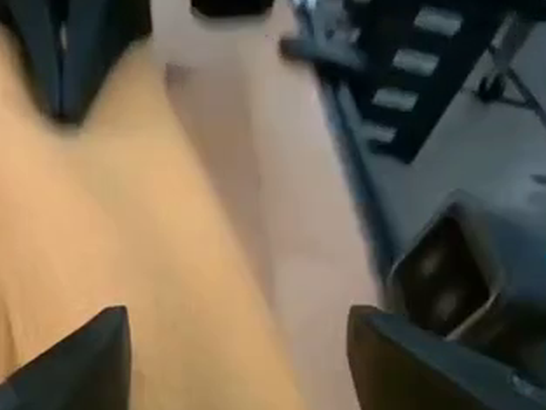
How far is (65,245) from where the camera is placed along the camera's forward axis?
0.155 meters

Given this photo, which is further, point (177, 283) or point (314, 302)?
point (314, 302)

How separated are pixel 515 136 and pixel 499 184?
0.419 metres

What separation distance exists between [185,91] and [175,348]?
0.183m

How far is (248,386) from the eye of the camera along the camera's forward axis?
14.3cm

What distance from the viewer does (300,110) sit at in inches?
12.60

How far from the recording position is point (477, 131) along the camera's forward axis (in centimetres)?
230.2

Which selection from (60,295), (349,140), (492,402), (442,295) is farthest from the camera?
(349,140)

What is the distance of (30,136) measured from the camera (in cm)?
18.4

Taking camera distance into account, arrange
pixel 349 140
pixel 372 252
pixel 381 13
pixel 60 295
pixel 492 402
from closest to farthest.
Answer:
1. pixel 492 402
2. pixel 60 295
3. pixel 372 252
4. pixel 349 140
5. pixel 381 13

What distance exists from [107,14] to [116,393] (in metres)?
0.176

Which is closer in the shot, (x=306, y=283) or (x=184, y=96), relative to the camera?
(x=306, y=283)

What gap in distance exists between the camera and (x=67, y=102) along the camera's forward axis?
7.81 inches

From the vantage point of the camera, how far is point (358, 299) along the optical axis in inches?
8.77

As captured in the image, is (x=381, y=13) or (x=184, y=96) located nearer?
(x=184, y=96)

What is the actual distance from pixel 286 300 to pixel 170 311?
68 mm

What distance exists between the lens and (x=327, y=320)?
20.9 centimetres

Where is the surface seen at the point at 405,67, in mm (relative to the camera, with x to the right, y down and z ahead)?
(128, -136, 597)

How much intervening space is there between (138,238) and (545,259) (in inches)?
4.91

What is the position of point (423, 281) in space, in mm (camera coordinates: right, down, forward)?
(49, 26, 195)

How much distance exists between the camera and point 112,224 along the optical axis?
0.545 feet

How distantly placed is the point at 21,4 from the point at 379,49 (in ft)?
1.409

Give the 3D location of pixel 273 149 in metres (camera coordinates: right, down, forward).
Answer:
(-0.001, -0.027, 0.282)
